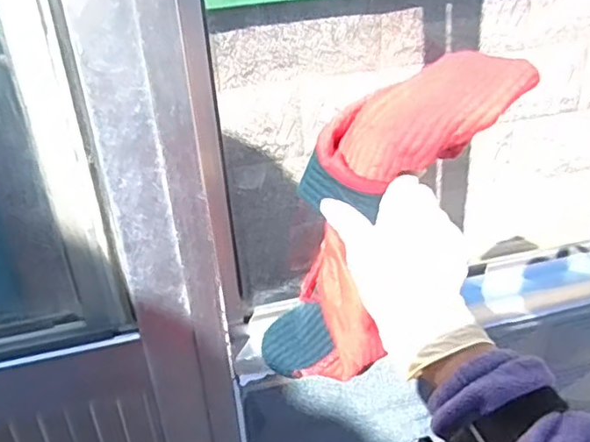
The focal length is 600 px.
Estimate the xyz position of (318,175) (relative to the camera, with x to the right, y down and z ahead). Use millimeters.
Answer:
(18, -35, 465)

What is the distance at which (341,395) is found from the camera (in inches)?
21.55

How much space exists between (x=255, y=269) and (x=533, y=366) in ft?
0.789

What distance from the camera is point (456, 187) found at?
168.3 cm

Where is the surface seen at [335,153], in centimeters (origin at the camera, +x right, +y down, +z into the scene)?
(3.0, -5.0, 44.3)

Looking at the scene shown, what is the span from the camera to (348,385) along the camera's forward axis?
546 mm

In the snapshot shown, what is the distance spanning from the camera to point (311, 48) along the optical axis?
4.493ft

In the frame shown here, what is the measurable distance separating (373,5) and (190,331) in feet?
3.479

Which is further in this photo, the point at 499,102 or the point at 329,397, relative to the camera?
the point at 329,397

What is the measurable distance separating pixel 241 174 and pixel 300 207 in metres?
0.065

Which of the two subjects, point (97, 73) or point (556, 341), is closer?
point (97, 73)

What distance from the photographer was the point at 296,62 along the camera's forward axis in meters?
1.380

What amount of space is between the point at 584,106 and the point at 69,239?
156.0 centimetres

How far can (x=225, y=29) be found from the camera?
127.6cm

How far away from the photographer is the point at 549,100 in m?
1.615

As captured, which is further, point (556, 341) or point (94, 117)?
point (556, 341)

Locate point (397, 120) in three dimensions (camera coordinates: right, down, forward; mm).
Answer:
(70, -69, 414)

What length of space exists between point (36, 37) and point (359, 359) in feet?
1.107

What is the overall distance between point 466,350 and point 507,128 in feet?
4.529

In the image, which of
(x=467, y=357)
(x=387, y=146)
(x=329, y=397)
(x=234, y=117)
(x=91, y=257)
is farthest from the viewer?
(x=234, y=117)

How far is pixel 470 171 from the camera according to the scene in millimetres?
1654

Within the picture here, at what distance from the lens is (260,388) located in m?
0.525

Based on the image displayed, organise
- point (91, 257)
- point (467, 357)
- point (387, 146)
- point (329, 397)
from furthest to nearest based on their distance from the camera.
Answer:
1. point (329, 397)
2. point (91, 257)
3. point (387, 146)
4. point (467, 357)
